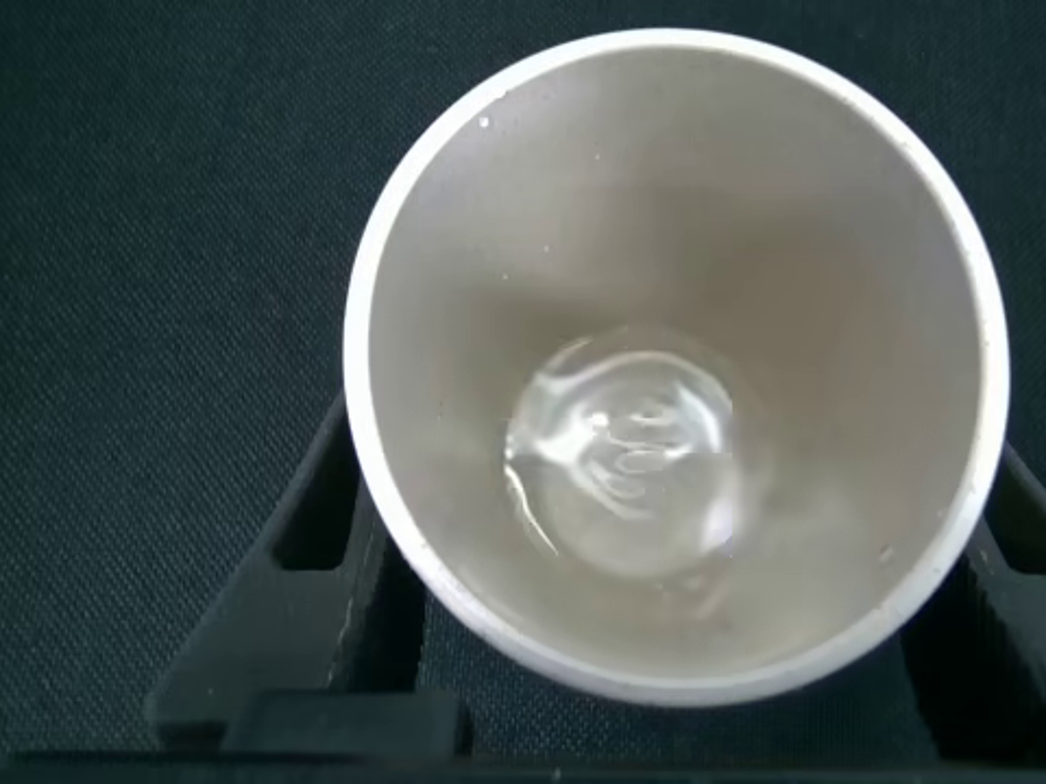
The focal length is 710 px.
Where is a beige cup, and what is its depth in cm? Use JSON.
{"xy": [811, 260], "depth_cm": 10.1}
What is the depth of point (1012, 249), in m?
0.191
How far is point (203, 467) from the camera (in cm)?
17.6
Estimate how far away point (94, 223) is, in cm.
19.2
